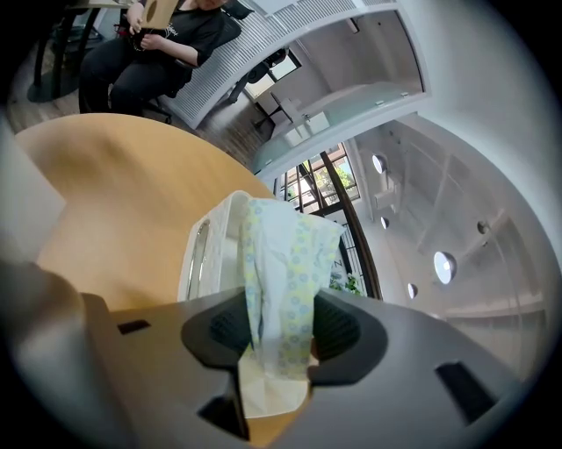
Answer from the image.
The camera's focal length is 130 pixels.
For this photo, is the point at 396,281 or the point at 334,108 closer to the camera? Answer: point at 334,108
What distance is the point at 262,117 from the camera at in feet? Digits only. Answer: 10.0
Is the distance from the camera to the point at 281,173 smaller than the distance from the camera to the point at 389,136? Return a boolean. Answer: true
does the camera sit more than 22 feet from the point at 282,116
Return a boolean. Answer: false
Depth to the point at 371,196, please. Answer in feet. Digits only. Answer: 15.3
